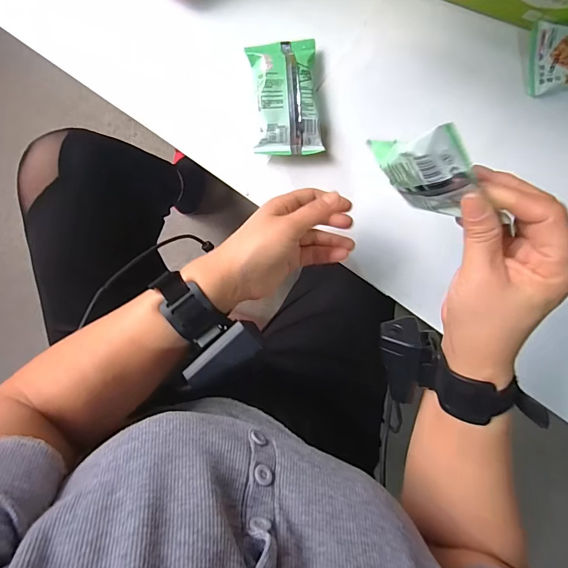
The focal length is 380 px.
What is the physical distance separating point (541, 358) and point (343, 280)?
285 millimetres

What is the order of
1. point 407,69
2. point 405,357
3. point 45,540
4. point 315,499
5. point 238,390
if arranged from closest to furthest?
point 45,540, point 315,499, point 405,357, point 238,390, point 407,69

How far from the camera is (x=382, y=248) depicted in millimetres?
470

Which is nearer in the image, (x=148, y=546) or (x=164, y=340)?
(x=148, y=546)

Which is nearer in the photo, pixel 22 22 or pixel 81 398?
pixel 81 398

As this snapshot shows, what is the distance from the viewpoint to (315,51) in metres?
0.426

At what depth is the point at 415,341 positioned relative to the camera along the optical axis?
304 mm

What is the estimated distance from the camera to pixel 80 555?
17.0 cm

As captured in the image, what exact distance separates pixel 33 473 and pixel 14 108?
0.897m

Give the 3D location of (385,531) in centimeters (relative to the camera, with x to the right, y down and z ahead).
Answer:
(5.6, 13.5, 23.2)

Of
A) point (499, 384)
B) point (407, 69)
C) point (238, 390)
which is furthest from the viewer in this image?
point (407, 69)

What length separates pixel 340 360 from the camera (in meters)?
0.514

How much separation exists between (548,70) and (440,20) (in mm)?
147

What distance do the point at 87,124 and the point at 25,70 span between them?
165 millimetres

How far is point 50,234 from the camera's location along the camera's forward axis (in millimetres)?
418

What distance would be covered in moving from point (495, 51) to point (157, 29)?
1.373 ft

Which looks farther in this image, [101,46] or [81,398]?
[101,46]

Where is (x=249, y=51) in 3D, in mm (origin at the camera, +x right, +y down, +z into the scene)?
(-40, -267, 413)

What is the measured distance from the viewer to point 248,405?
387 mm

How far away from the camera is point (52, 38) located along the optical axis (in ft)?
1.334

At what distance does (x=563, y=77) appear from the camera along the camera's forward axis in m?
0.465

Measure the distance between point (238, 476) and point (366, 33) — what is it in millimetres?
486

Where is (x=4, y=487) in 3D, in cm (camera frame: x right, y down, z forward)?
(-13.8, 9.9, 19.6)
